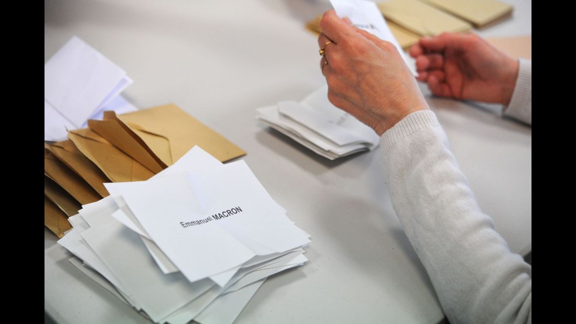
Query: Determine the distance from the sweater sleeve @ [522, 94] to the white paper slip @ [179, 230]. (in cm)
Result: Approximately 41.7 centimeters
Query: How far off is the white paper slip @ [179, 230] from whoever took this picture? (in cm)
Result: Approximately 48.6 centimeters
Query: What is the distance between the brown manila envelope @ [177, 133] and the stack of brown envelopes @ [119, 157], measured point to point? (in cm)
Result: Approximately 6.2 centimeters
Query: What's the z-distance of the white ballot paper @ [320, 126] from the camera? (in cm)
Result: Approximately 63.4 centimeters
